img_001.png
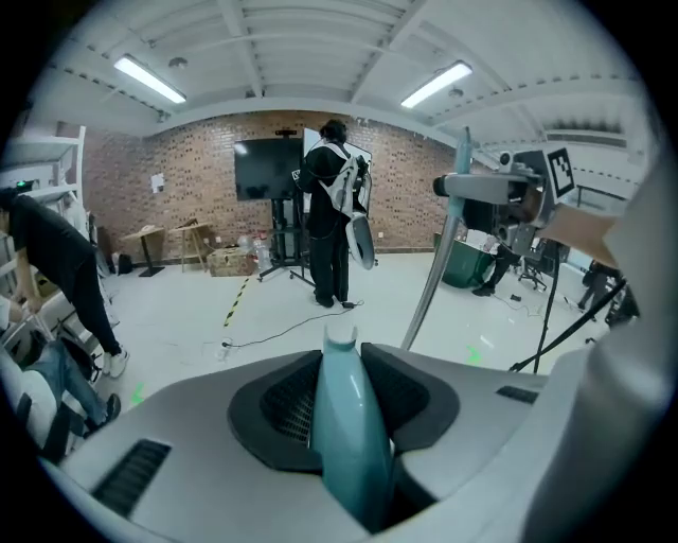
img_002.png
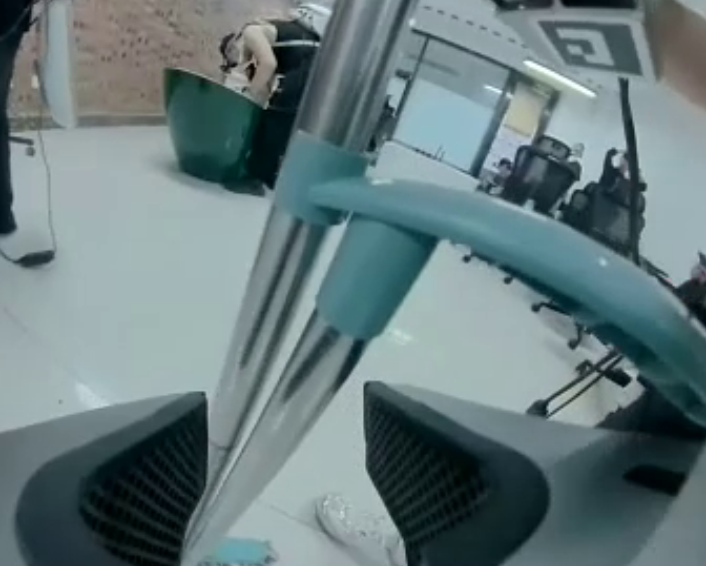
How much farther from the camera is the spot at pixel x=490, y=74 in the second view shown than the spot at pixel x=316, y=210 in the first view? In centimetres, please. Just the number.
397
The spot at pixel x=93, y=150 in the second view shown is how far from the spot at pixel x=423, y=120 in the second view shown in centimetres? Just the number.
557
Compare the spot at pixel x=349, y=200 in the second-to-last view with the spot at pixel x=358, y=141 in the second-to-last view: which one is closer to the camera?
spot at pixel x=349, y=200 in the second-to-last view
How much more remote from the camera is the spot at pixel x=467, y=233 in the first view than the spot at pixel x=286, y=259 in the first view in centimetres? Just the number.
127
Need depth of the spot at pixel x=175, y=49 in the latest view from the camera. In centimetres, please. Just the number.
248
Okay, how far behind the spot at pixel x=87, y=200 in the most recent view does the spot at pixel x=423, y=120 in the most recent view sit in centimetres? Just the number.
449
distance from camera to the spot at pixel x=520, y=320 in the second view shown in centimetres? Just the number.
208
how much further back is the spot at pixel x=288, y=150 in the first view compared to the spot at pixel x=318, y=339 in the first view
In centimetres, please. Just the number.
39
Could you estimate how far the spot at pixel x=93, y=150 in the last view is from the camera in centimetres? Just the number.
162
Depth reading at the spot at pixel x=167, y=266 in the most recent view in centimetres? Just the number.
106
